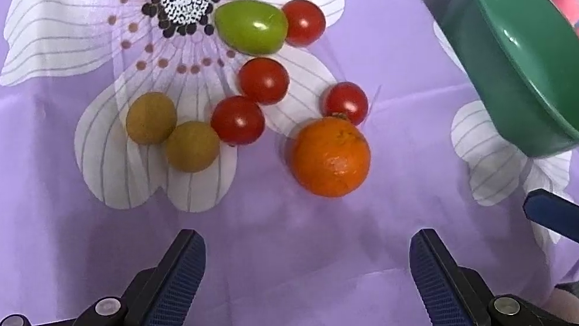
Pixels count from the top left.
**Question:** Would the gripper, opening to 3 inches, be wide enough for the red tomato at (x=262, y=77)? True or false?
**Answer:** True

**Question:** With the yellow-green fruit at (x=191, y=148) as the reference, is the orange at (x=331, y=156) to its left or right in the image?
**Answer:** right

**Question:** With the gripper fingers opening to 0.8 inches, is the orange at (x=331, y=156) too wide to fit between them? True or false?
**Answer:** True

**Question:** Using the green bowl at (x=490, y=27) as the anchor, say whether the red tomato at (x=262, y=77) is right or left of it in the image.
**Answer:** left

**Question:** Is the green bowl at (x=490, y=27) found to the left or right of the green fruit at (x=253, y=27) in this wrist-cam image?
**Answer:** right

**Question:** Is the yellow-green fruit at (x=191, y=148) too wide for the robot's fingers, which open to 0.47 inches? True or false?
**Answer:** True

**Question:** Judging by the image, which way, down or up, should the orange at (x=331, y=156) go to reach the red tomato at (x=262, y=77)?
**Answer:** up

